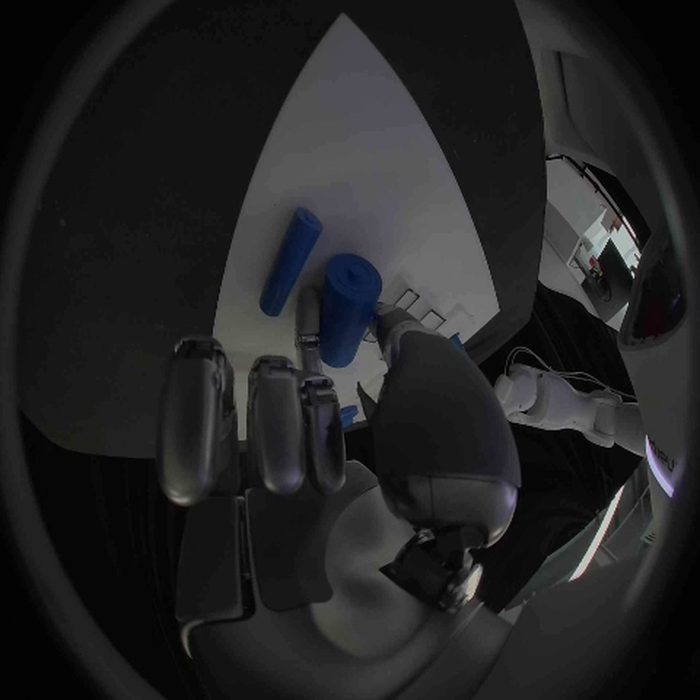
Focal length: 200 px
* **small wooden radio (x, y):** not in frame
* **Euclidean distance the slimmer blue peg @ 290,261 to pixel 231,232:** 1.3 in
